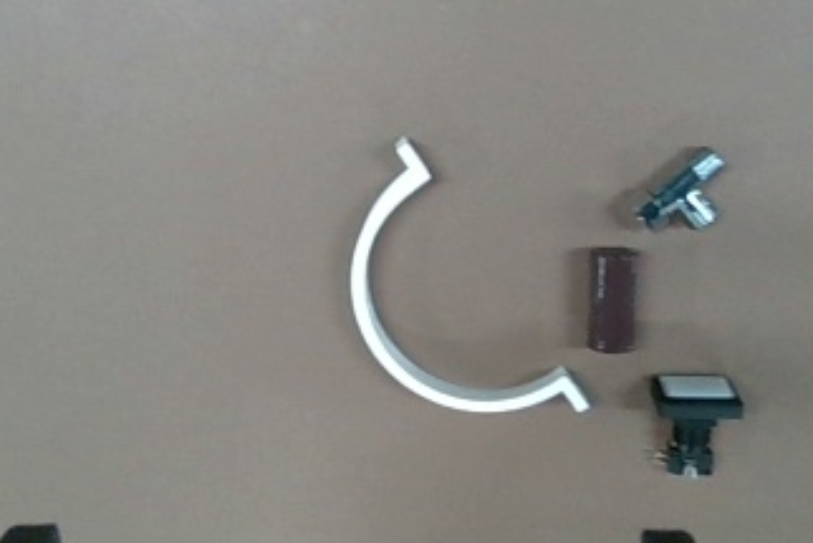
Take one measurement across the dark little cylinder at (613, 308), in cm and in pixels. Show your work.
Real size ≈ 6.3 cm
Opposite edges: (613, 248), (613, 352)
Size in pixels = 352 − 248 = 104 px
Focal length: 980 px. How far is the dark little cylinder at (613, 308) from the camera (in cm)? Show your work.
Distance = focal length × real size ÷ size in pixels = 980 × 6.3 ÷ 104 = 59.4 cm
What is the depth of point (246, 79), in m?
0.604
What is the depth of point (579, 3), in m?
0.586
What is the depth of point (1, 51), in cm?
60.9
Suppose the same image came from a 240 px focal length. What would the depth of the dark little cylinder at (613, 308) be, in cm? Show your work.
Distance = focal length × real size ÷ size in pixels = 240 × 6.3 ÷ 104 = 14.5 cm
